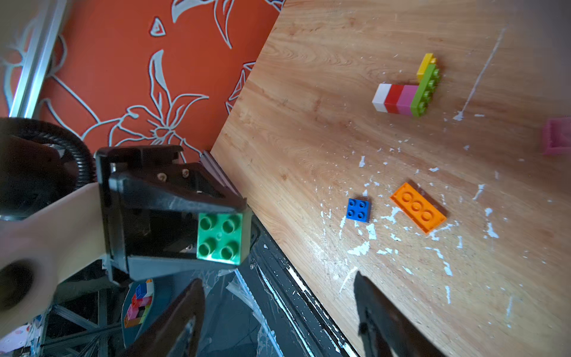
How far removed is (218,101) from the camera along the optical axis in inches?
27.40

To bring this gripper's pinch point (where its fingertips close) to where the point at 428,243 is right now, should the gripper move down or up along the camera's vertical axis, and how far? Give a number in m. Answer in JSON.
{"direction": "down", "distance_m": 0.038}

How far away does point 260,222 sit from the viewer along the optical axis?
484 millimetres

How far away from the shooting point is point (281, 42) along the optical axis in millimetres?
591

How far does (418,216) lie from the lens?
28.0 cm

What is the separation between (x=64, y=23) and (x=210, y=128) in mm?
395

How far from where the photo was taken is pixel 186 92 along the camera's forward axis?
628mm

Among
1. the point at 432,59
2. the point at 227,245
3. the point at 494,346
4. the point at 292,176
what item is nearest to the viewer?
the point at 227,245

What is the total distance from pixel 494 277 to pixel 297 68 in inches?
20.07

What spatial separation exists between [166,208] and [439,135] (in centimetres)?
35.7

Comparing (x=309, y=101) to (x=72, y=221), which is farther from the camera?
(x=309, y=101)

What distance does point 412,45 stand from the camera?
1.140ft

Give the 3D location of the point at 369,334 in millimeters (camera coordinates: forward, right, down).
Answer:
(83, 38, 62)

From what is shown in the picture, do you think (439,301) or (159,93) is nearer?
(439,301)

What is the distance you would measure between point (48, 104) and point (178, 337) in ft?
2.243

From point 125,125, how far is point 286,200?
515 mm

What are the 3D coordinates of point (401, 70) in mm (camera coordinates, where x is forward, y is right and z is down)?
(349, 214, -169)

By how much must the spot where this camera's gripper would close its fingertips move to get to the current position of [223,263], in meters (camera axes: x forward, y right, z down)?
(0.030, -0.036, 0.001)

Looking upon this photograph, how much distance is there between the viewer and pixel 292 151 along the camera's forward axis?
1.532 ft

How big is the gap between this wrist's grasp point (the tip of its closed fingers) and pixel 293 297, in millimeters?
337

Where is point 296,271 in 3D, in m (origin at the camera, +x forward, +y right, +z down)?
(0.394, 0.033, 0.180)

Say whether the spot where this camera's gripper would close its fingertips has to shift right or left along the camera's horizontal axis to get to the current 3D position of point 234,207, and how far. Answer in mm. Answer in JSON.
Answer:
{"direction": "left", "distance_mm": 28}

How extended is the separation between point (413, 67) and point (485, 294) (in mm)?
317

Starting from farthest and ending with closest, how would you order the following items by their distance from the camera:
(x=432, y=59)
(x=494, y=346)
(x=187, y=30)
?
(x=187, y=30) → (x=432, y=59) → (x=494, y=346)

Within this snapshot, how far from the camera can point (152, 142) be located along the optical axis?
63.8cm

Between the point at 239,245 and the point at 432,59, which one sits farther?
the point at 432,59

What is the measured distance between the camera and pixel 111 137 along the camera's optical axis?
22.53 inches
